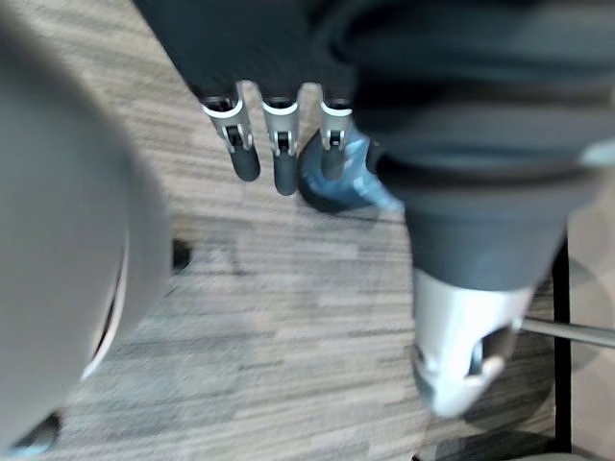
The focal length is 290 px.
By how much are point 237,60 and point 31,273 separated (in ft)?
0.36

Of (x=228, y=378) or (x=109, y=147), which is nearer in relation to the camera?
(x=109, y=147)

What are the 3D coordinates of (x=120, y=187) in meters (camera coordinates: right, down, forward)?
(-0.108, -0.028, 0.160)

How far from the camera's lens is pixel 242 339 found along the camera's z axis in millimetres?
586

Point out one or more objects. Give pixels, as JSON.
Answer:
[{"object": "blue bag", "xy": [353, 181]}]

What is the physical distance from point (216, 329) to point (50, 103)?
0.51 meters

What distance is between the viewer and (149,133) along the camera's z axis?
53.3 cm

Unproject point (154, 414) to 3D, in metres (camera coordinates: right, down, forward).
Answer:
(-0.287, 0.306, 0.512)

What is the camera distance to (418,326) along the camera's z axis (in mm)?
64

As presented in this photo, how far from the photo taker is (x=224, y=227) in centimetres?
58.0

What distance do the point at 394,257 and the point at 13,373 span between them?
73.2cm

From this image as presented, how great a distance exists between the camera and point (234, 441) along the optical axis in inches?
22.35

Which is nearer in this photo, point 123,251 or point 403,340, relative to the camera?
point 123,251

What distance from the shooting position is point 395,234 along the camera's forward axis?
0.77m

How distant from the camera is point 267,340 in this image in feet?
1.99

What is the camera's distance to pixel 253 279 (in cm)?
60.1

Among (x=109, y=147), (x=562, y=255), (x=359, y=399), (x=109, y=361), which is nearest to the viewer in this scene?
(x=109, y=147)

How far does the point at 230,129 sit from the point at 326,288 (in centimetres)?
56.9
